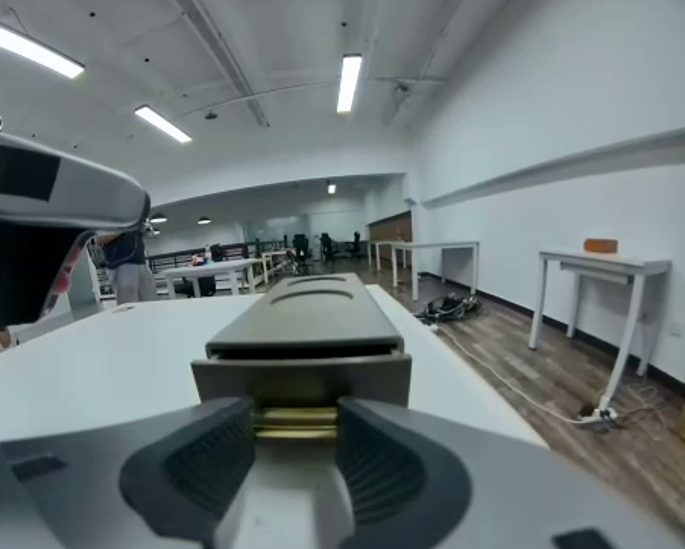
**Question:** What distance is point x=467, y=301 from the camera at? Use feet.
**Answer:** 7.8 ft.

**Question:** Would you say point x=427, y=356 is behind point x=467, y=254, depth-wise, from the camera's view? Reply YES or NO.
**Answer:** NO.

**Question:** How far from the camera would you say point x=327, y=119 is? Use feet.
**Answer:** 13.3 ft.

